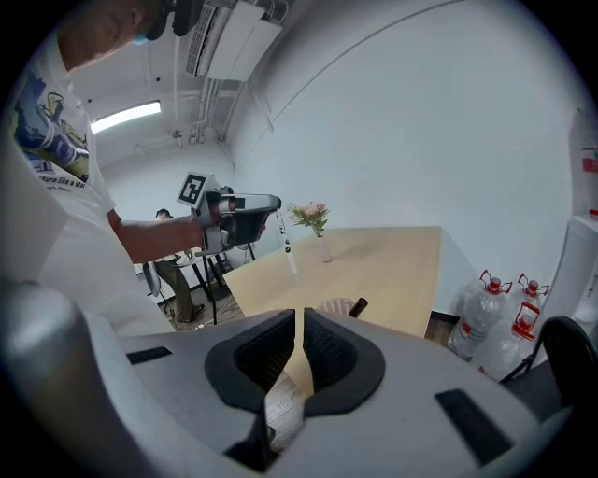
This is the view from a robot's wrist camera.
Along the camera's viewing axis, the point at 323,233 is 46.9in out.
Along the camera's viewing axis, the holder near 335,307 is 10.6in out.
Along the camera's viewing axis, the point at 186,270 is 93.6in out.
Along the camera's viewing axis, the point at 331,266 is 23.7in out.
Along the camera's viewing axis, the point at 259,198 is 9.1in out.
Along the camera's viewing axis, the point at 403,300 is 12.0in out.
